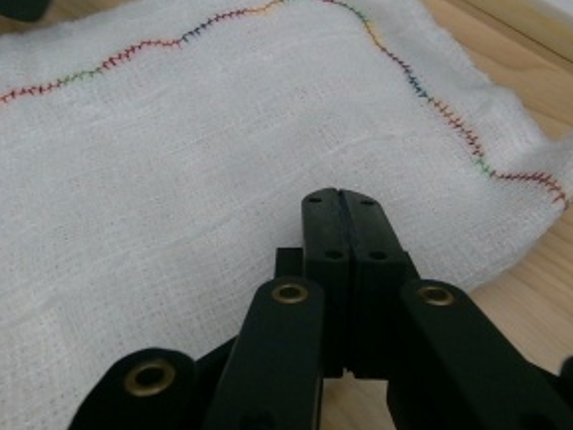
Is the point at column 117, row 169 nearer the camera than the point at column 318, row 256, or is it the reverse?
Answer:
The point at column 318, row 256 is closer to the camera.
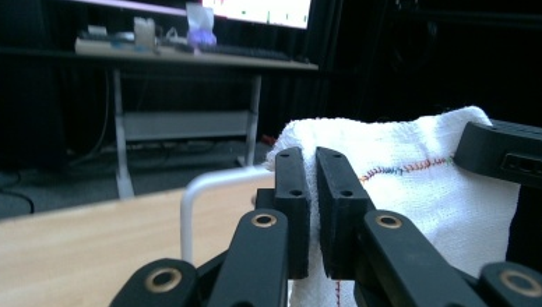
Is the point at column 215, row 99 nearer the camera than the point at column 292, row 96, or is it the reverse?
Answer:
The point at column 215, row 99 is closer to the camera.
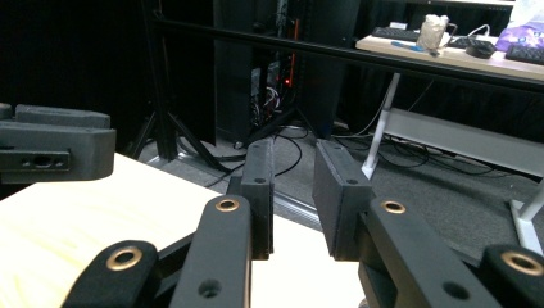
Is the point at column 326, row 161 nearer the camera than the point at column 352, row 28, or is it the reverse?
Answer:
The point at column 326, row 161 is closer to the camera.
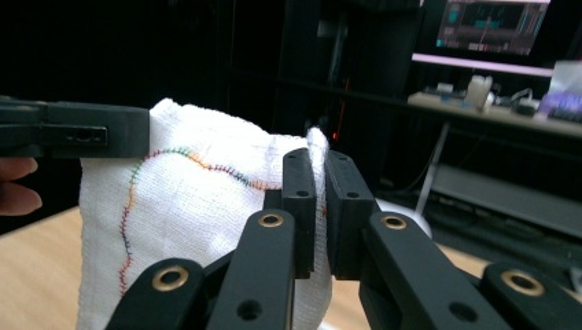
Is the point at column 280, row 183 nearer the camera than the point at column 489, row 116, or is it the reverse?
Answer:
The point at column 280, row 183 is closer to the camera.
